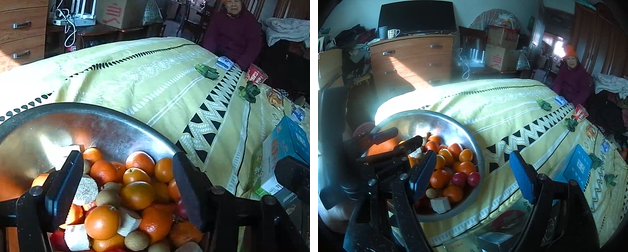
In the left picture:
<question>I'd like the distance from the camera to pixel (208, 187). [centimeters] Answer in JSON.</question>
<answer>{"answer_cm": 8.5}</answer>
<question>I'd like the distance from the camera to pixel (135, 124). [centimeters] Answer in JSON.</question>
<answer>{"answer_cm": 28.8}</answer>
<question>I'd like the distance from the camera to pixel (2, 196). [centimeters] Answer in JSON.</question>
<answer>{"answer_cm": 13.2}</answer>
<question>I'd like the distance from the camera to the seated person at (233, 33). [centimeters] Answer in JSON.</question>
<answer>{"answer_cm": 124.4}</answer>
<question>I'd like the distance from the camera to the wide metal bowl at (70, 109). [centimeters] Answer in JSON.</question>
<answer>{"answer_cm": 23.4}</answer>
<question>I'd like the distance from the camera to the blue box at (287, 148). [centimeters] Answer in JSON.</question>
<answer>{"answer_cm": 28.8}</answer>
